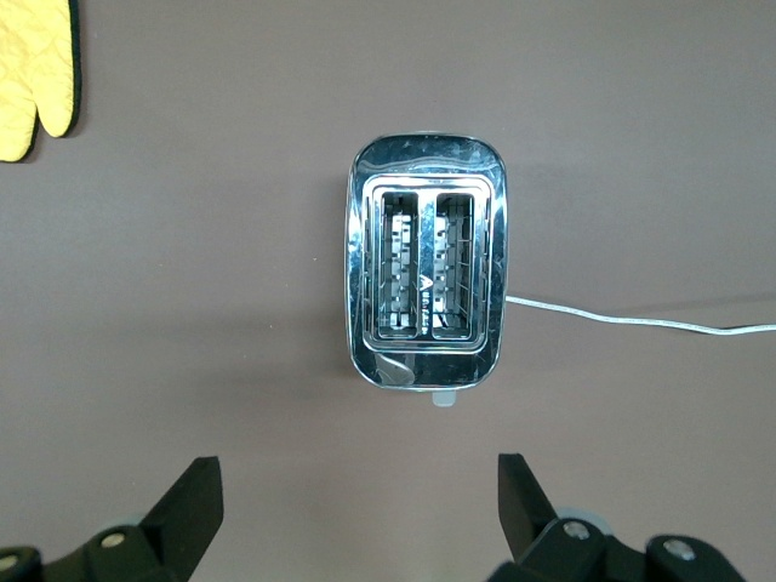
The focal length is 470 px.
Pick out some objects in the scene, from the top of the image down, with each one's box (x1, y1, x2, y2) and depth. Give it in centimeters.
yellow oven mitt: [0, 0, 80, 161]; 58.3 cm
silver toaster: [346, 133, 508, 405]; 43.9 cm

